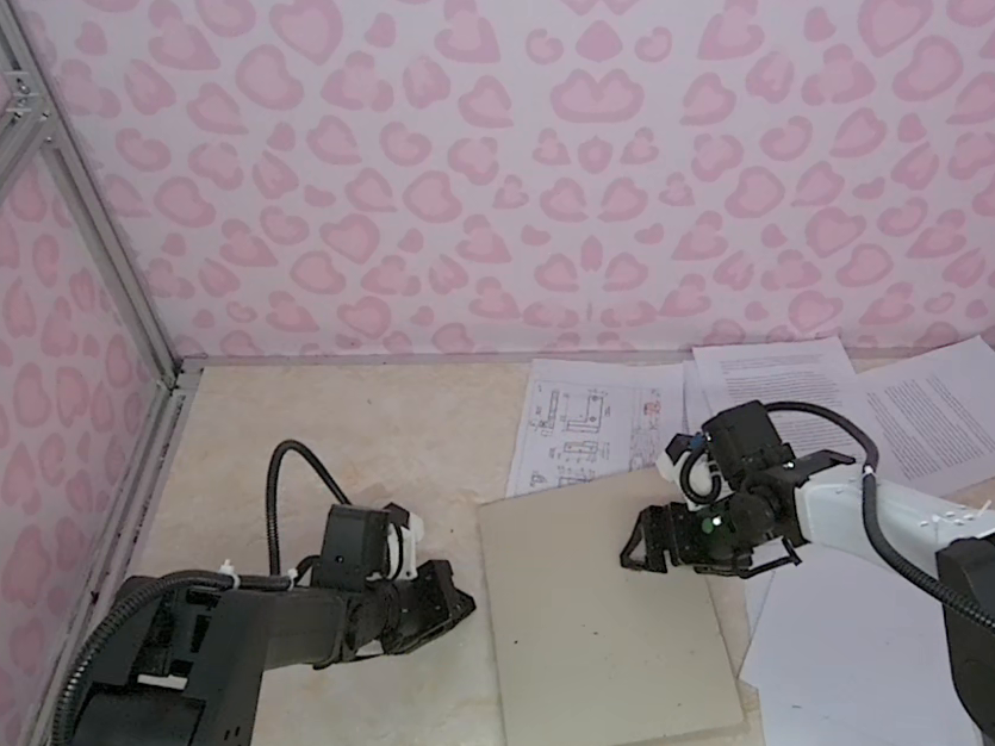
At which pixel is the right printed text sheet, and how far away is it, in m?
(957, 415), 1.170 m
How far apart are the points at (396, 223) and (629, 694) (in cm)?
62.2
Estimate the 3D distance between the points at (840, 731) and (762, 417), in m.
0.33
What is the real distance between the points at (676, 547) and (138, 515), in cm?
67.3
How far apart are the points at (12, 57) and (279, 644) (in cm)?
69.7
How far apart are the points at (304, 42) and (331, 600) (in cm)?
59.8
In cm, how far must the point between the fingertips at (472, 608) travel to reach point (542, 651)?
10.3
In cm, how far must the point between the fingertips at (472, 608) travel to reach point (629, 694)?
19.7
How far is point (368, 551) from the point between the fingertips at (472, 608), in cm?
20.1
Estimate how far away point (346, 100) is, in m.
0.98
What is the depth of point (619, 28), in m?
0.93
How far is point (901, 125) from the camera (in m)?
1.01
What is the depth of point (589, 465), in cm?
111.0
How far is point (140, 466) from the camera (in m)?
1.18
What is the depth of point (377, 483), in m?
1.11
